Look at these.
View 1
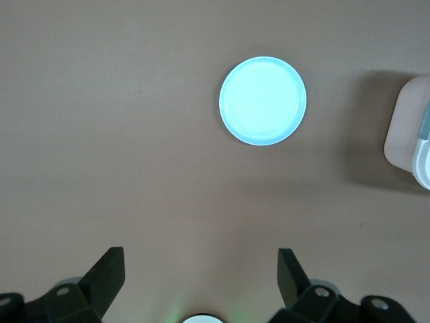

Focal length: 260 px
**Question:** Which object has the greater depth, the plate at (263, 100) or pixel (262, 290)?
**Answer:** The farther one is pixel (262, 290).

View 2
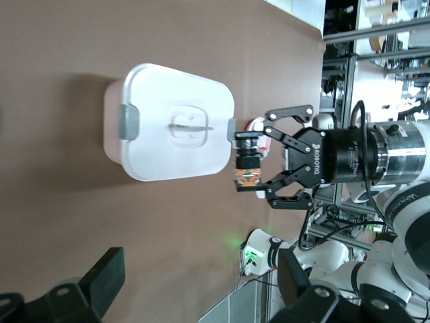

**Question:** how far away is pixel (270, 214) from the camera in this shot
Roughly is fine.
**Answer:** The depth is 129 centimeters.

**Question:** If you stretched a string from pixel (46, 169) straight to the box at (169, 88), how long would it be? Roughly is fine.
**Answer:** Approximately 30 centimeters.

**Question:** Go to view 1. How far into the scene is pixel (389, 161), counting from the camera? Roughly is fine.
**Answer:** Estimated at 57 centimeters.

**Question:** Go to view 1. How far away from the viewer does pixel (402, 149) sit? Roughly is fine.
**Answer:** Maybe 51 centimeters.

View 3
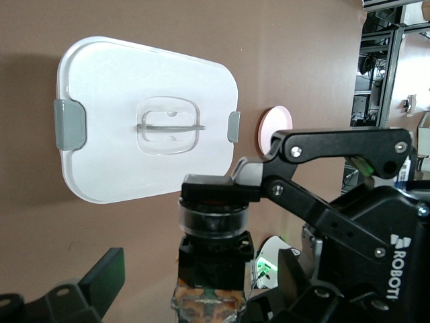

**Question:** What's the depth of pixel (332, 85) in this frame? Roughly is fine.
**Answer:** It's about 114 centimeters away.

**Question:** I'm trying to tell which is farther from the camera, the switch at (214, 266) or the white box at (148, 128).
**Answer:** the white box

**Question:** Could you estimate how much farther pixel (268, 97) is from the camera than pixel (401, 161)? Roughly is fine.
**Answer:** It's 69 centimeters deeper.

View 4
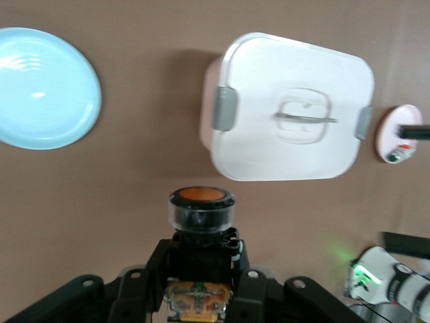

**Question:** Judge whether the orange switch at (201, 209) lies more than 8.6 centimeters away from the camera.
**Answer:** yes

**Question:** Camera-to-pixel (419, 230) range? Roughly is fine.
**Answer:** That's 105 centimeters.

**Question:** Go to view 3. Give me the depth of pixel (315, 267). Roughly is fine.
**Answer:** About 16 centimeters from the camera.

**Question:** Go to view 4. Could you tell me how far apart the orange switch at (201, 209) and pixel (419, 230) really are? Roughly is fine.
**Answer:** Roughly 127 centimeters.

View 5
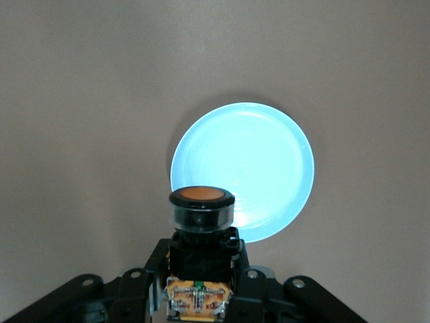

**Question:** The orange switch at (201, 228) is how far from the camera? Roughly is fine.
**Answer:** It's about 13 centimeters away.

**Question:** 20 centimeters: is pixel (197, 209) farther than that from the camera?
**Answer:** no

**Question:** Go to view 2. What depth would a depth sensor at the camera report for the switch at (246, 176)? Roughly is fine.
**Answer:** 31 centimeters or so.

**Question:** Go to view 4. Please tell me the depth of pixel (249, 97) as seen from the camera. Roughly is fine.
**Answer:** Its depth is about 41 centimeters.

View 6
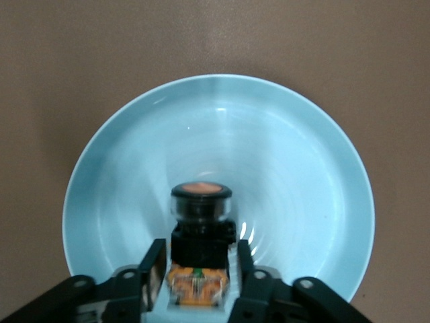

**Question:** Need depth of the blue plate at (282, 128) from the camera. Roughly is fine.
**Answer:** I'd estimate 16 centimeters.

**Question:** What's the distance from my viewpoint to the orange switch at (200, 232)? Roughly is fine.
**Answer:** 15 centimeters or so.

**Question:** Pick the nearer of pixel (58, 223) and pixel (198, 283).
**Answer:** That's pixel (198, 283).

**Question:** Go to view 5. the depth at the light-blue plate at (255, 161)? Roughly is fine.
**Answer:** Maybe 34 centimeters.

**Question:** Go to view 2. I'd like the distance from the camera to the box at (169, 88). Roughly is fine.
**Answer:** It's roughly 55 centimeters from the lens.

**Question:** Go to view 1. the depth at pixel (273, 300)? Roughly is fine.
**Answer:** Pixel (273, 300) sits about 68 centimeters away.

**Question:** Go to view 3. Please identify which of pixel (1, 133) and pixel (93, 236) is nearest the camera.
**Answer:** The closer one is pixel (1, 133).

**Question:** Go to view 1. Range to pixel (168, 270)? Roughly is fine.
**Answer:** Looks like 66 centimeters.

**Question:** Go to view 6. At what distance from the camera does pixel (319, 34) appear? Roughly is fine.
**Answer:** That's 16 centimeters.

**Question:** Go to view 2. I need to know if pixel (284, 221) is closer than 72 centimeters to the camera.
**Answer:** no

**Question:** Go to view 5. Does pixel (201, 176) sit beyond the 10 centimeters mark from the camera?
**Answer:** yes

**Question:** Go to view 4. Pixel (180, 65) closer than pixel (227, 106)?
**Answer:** no

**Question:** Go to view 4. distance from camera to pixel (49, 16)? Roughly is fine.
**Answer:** It's roughly 40 centimeters from the lens.

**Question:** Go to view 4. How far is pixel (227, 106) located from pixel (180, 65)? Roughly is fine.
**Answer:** Somewhere around 17 centimeters.

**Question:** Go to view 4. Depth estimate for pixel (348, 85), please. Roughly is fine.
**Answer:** Maybe 48 centimeters.

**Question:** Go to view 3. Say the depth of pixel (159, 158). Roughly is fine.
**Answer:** Looks like 44 centimeters.

